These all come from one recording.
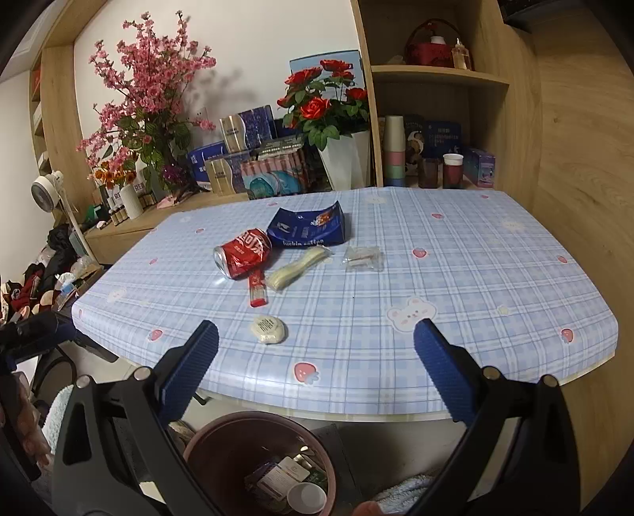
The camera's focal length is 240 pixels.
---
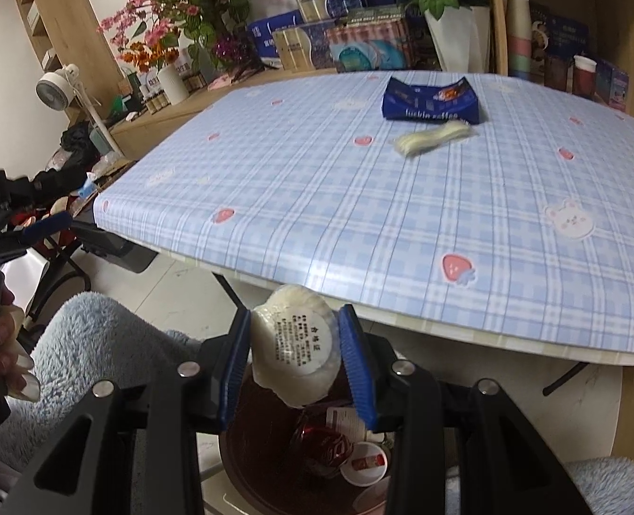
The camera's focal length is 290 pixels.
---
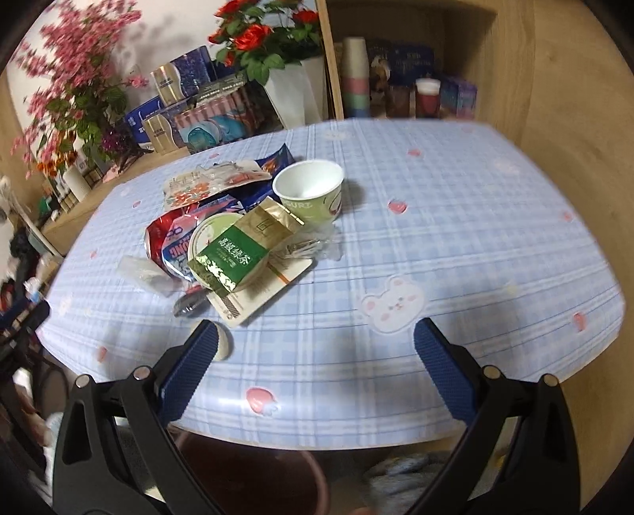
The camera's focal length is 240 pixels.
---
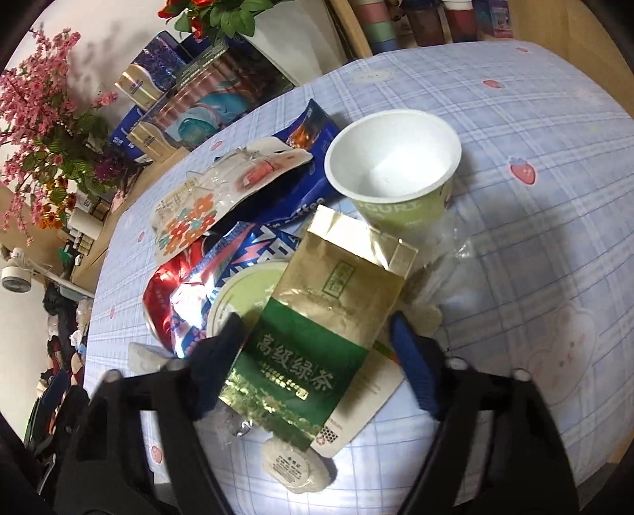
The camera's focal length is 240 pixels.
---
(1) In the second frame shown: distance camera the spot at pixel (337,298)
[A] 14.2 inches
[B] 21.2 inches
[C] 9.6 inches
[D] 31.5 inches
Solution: [C] 9.6 inches
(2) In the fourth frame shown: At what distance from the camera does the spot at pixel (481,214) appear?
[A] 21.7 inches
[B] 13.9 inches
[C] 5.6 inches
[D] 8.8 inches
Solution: [C] 5.6 inches
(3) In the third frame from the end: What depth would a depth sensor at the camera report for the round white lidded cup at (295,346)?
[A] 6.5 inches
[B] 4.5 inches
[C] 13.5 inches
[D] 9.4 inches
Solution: [B] 4.5 inches
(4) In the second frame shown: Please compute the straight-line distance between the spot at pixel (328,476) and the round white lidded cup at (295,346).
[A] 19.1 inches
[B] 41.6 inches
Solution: [A] 19.1 inches
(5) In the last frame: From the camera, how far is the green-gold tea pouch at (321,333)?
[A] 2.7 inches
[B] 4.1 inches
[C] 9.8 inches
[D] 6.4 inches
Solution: [B] 4.1 inches
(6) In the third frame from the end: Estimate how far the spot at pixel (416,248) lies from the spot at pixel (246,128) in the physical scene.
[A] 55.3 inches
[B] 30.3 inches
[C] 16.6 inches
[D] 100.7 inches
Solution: [C] 16.6 inches
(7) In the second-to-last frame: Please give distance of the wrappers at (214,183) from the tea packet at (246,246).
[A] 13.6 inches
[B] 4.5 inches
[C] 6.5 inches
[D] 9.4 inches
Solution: [C] 6.5 inches
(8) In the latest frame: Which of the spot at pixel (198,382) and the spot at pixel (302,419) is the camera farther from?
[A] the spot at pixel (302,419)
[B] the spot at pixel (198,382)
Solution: [A] the spot at pixel (302,419)
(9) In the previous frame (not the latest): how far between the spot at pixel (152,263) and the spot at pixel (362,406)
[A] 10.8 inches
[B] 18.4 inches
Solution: [A] 10.8 inches
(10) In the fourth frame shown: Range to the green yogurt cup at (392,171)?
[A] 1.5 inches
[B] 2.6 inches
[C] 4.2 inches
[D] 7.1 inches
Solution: [D] 7.1 inches
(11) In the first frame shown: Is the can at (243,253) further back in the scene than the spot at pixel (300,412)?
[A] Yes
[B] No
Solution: [A] Yes
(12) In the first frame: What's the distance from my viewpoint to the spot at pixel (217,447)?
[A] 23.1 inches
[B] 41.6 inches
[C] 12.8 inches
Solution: [C] 12.8 inches
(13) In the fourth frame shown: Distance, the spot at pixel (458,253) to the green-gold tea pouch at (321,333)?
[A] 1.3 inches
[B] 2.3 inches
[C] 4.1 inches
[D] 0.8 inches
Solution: [C] 4.1 inches
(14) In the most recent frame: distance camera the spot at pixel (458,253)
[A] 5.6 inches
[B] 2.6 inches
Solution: [A] 5.6 inches
